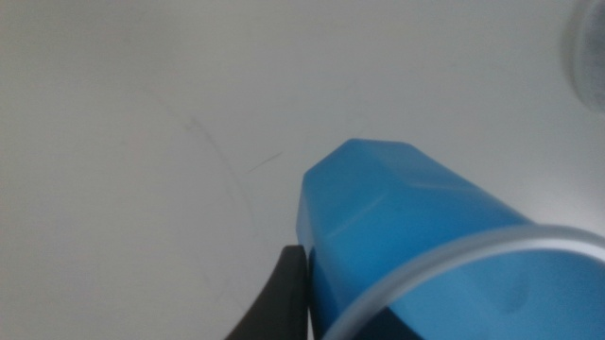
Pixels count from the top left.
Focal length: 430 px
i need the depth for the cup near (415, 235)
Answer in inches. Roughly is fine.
7 in

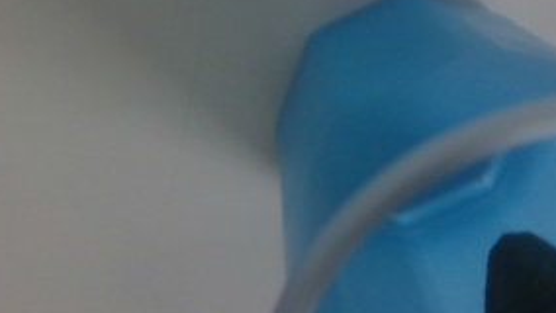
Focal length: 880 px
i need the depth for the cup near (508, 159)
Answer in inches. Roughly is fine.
7 in

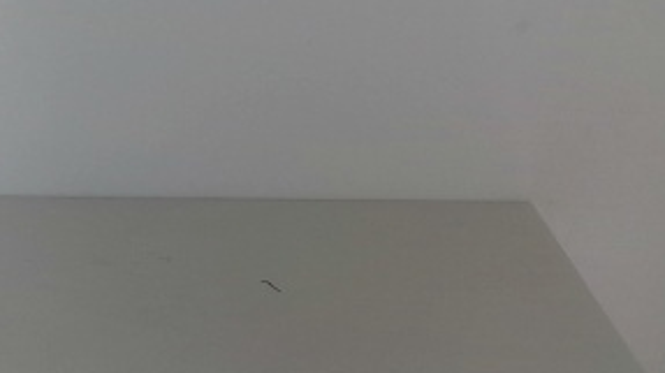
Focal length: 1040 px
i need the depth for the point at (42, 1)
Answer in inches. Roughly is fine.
24 in

